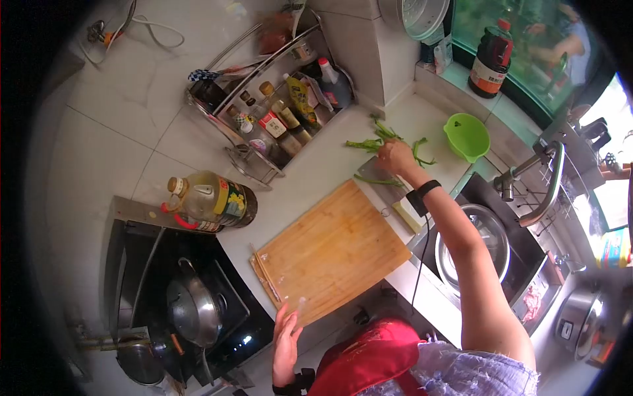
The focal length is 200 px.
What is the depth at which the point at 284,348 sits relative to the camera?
13.67 inches

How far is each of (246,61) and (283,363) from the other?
30.34 inches

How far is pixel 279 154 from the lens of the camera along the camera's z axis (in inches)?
24.81

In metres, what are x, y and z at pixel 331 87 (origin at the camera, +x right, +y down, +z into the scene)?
(-0.009, -0.393, 0.588)

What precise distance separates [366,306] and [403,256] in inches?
33.83

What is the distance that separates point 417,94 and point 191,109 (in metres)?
0.781

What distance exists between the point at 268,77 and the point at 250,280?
722 mm

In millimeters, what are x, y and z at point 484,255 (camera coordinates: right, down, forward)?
(256, 82, 269)

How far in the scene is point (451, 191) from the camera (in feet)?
1.846

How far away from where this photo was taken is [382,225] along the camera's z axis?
1.915 feet

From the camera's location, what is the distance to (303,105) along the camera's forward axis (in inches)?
24.48

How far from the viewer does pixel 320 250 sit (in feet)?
2.014

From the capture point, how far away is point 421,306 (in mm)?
516

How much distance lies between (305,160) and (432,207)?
1.540 feet

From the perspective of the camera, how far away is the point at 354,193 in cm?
63.1

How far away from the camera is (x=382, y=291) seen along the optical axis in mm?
1211

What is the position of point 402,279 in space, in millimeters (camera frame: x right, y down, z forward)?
(202, 214, 551)
